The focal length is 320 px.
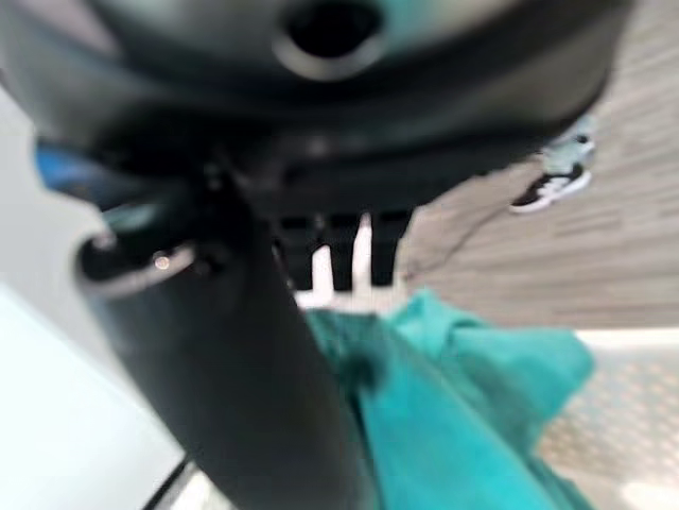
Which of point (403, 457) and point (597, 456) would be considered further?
point (597, 456)

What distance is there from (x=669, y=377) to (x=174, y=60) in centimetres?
22.9

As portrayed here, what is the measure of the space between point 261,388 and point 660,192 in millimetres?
1213

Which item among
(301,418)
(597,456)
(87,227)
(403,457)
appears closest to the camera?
(301,418)

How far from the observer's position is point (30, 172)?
0.765ft

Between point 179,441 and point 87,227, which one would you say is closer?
point 179,441

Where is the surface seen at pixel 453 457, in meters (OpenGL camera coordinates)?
(0.037, -0.061, -0.102)

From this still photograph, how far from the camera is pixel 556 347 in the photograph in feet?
0.483

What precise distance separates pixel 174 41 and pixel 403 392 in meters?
0.103

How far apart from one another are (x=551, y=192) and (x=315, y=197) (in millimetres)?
1320

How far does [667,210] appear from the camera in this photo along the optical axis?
0.812 metres

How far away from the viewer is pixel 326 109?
0.046 metres

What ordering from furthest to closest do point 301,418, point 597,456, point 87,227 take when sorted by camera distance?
point 87,227, point 597,456, point 301,418

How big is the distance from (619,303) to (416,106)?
0.946 m

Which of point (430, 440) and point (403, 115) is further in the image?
point (430, 440)

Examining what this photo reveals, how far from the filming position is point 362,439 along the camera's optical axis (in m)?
0.094

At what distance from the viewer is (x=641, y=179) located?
0.928 meters

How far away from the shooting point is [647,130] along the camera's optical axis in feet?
3.436

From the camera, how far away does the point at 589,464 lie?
0.193 m

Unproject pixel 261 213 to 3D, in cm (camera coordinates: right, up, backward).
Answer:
(-1.6, 1.1, -6.8)

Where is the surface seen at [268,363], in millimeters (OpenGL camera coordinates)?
(-13, -19, -62)

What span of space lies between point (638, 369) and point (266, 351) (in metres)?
0.193

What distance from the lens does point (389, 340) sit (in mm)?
109
